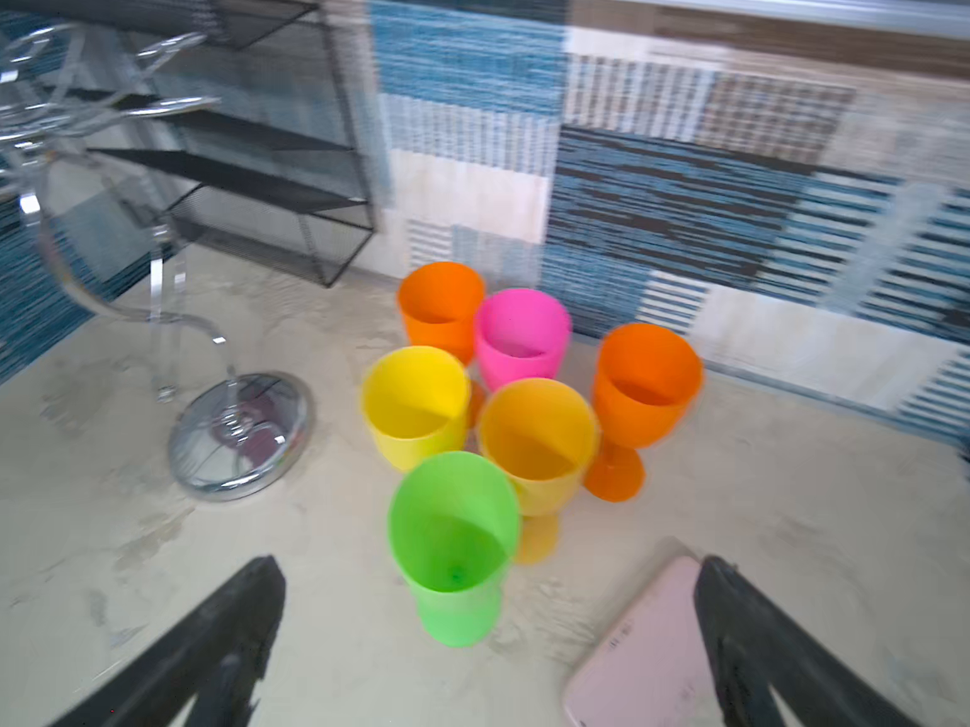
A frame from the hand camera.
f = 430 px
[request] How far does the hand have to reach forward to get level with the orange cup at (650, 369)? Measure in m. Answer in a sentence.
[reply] Ignoring sideways offset, the orange cup at (650, 369) is ahead of the fingertips along the gripper's axis by 0.273m.
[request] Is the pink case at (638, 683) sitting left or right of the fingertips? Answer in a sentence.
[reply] With respect to the fingers, the pink case at (638, 683) is located on the right.
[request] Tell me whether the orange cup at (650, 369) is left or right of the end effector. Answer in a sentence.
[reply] Aligning the TCP with the orange cup at (650, 369) requires a shift to the right.
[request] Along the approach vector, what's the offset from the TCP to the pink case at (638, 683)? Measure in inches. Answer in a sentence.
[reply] The axial distance from the jaws to the pink case at (638, 683) is 4.8in.
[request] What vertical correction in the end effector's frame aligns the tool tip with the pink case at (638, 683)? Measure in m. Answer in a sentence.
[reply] The up/down offset of the pink case at (638, 683) from the tool axis, in the gripper's frame, is 0.276m down.
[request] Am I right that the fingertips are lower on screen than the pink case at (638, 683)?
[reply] No.
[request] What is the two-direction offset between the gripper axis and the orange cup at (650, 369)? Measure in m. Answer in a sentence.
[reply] To line the gripper up with the orange cup at (650, 369) in its own frame, it should move 0.146m right and 0.101m down.
